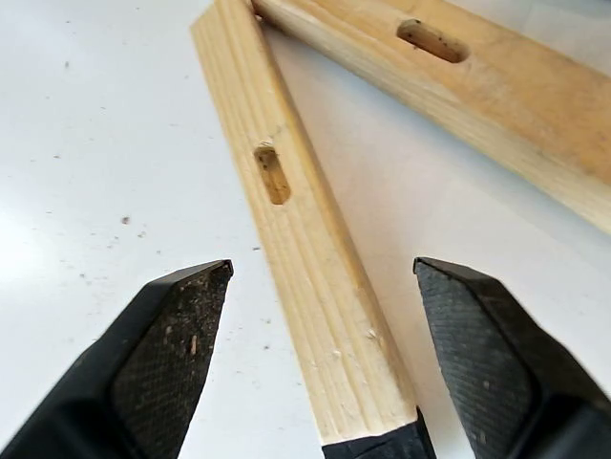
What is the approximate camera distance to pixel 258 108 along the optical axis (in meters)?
0.148

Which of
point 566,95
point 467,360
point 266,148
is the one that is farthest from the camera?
point 266,148

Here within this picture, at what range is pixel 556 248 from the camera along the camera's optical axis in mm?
112

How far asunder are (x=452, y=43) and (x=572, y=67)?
0.042 m

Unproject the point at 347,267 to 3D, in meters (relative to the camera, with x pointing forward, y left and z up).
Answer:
(0.116, -0.014, -0.008)

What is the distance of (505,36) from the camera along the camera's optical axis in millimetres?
106

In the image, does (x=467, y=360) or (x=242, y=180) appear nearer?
(x=467, y=360)

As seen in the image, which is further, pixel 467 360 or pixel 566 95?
pixel 566 95

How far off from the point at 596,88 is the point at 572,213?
4.4cm

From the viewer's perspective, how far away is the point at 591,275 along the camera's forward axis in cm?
10.7

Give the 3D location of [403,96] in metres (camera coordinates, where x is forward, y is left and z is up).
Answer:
(0.128, -0.040, 0.067)

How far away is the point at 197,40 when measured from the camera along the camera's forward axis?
177 mm

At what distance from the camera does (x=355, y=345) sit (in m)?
0.110

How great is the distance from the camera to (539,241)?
0.114 m

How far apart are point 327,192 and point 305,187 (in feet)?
0.035

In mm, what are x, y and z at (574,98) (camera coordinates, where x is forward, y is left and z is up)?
(95, -87, 50)

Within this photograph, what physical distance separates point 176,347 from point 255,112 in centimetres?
12.3

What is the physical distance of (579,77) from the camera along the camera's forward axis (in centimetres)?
9.5

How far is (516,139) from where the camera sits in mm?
100

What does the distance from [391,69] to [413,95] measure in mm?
14

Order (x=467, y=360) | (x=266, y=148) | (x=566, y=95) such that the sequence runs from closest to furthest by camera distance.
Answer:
(x=467, y=360)
(x=566, y=95)
(x=266, y=148)
